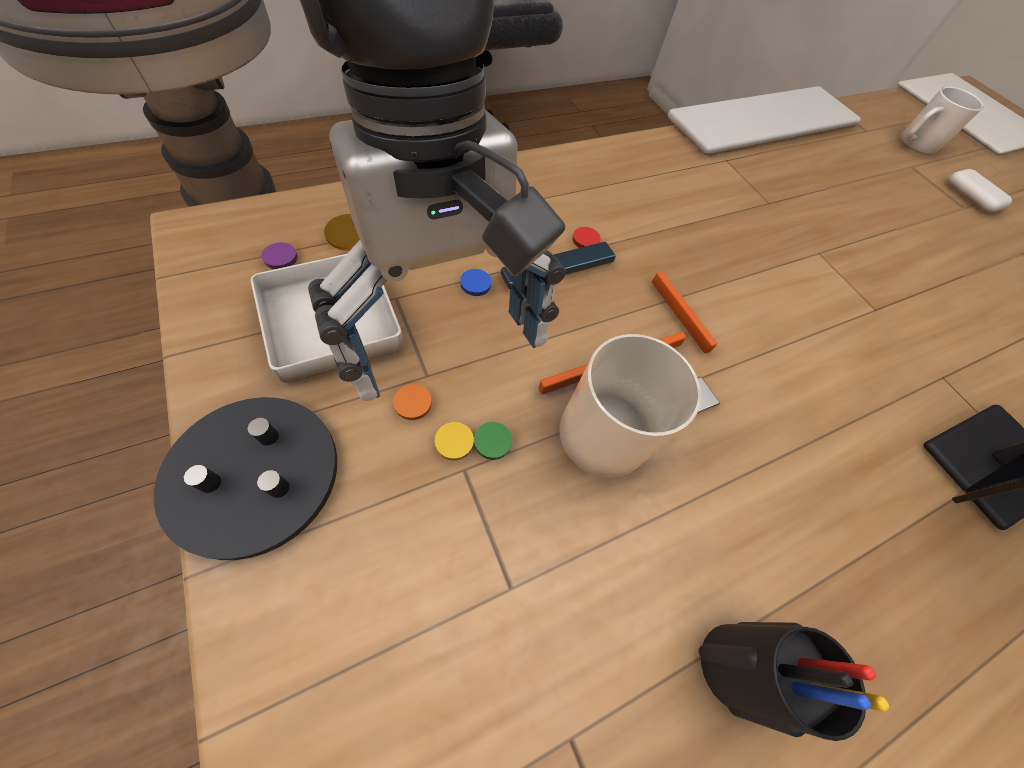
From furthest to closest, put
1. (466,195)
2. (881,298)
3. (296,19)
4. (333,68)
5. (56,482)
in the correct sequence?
1. (333,68)
2. (296,19)
3. (56,482)
4. (881,298)
5. (466,195)

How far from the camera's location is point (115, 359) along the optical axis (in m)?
1.284

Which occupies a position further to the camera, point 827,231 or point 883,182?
point 883,182

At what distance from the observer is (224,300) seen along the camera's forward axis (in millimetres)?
549

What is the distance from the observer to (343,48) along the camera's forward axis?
16.3 centimetres

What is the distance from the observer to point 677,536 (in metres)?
0.466

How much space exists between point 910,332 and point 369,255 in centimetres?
81.6

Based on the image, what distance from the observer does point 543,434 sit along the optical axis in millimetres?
508

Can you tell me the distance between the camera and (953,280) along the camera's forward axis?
0.729 meters

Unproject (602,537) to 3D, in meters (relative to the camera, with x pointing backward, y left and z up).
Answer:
(-0.457, -0.097, -0.165)

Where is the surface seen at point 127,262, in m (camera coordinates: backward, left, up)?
(-1.458, 1.319, 0.417)

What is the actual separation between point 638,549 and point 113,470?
137.6 cm

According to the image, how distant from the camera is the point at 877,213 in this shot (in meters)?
0.800

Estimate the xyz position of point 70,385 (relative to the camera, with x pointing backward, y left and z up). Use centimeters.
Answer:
(-123.1, 127.8, -0.4)

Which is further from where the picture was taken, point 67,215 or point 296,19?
point 296,19

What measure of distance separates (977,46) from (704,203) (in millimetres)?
1296

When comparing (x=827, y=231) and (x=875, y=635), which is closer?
(x=875, y=635)

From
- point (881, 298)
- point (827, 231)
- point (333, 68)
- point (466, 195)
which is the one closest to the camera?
point (466, 195)

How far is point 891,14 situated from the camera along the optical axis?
138.8cm

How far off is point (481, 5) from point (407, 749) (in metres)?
0.500

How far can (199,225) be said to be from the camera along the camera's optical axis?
1.987 ft

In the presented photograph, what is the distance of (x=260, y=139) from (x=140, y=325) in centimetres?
100.8

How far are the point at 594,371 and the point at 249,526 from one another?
1.260 ft
